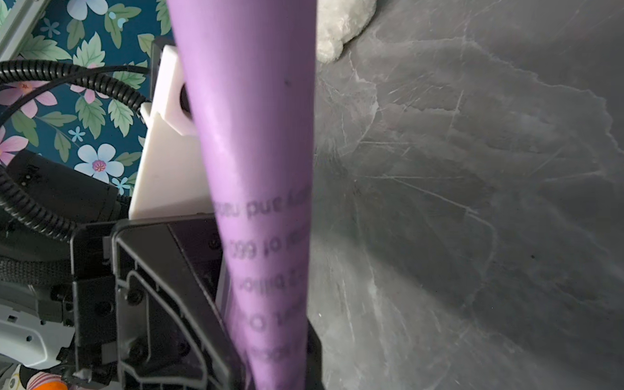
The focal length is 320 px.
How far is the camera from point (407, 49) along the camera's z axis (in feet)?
1.287

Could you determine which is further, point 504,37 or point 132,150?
point 132,150

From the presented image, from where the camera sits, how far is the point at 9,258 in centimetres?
16.1

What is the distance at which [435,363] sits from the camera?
9.09 inches

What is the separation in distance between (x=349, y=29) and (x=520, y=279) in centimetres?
35.5

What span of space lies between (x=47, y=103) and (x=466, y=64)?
67.5cm

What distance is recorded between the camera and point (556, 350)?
0.197m

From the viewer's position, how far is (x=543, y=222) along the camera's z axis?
0.228 metres

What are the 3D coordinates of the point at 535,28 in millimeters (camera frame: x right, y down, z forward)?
(188, -133, 294)

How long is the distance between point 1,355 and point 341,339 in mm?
339

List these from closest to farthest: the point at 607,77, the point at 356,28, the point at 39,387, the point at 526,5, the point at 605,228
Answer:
the point at 605,228 < the point at 607,77 < the point at 526,5 < the point at 356,28 < the point at 39,387

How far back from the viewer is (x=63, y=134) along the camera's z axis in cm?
56.5

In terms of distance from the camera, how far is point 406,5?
430 millimetres

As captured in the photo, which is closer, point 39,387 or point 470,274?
point 470,274

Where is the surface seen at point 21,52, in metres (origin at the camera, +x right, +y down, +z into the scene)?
(-0.502, -0.229, 0.489)

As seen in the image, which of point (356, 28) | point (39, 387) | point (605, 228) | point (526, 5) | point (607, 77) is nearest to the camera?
point (605, 228)

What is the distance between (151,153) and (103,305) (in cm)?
7.2

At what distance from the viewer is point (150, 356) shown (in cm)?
12.0

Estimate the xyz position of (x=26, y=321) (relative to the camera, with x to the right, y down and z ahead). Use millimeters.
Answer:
(-270, 112, 271)

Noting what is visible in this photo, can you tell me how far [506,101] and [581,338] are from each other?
171 millimetres

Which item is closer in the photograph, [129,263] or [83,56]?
[129,263]

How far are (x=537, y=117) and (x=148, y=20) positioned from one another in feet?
2.130

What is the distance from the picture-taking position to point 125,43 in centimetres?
57.8
